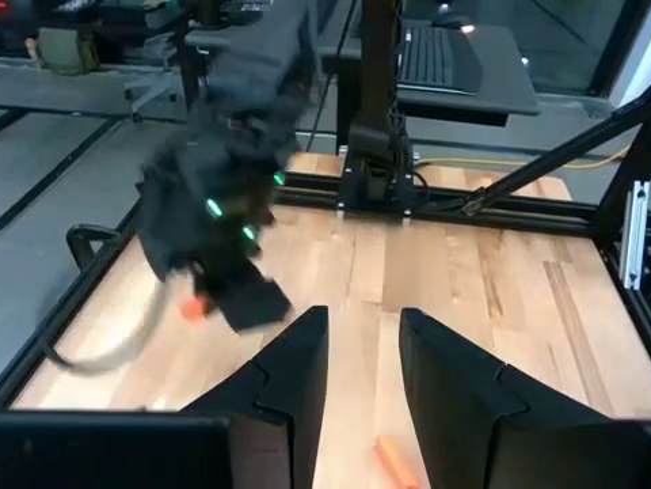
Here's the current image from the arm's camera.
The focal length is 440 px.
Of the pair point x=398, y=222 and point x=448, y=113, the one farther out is point x=448, y=113.
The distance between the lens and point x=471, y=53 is 1.157 m.
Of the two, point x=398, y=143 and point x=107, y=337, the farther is point x=398, y=143.
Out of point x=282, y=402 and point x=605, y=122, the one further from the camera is point x=605, y=122.
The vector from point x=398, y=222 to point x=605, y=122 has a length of 0.320 m.
